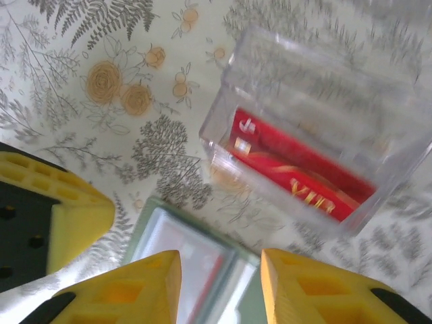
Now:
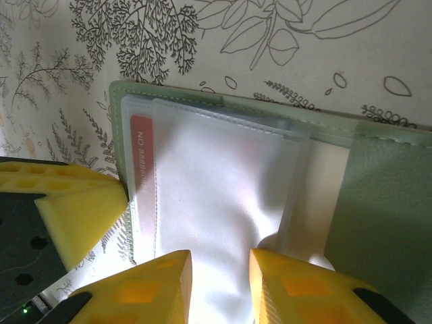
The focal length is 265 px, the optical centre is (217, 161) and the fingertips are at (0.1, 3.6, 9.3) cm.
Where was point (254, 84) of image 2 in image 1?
[228, 229]
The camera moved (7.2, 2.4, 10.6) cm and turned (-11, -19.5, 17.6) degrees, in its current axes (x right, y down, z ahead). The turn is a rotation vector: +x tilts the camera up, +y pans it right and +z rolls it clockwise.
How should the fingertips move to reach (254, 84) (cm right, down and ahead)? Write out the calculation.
In image 1: (228, 229)
Lens distortion: small
Without the rotation = (228, 229) rotated by (11, 19.5, -17.6) degrees = (334, 159)
Parallax in x = 334 - 254 = 80 px
Pixels from centre = 334 - 217 = 117 px
Depth = (focal length × move right - pixels from centre × move ahead) / parallax = (265 × 7.2 - 117 × 10.6) / 80 = (1908 - 1240.2) / 80 = 667.8 / 80 = 8.3 cm
Right of the camera = (x - centre x) × depth / focal length = (254 - 217) × 8.3 / 265 = 1.2 cm
Down from the camera = (y - centre y) × depth / focal length = (84 - 161) × 8.3 / 265 = -2.4 cm
Offset = (right, down, depth) - fingertips = (1.2, -2.4, 8.3) - (0.1, 3.6, 9.3) = (1.1, -6.0, -1.0) cm
Would closing now pinch that exact spot? no
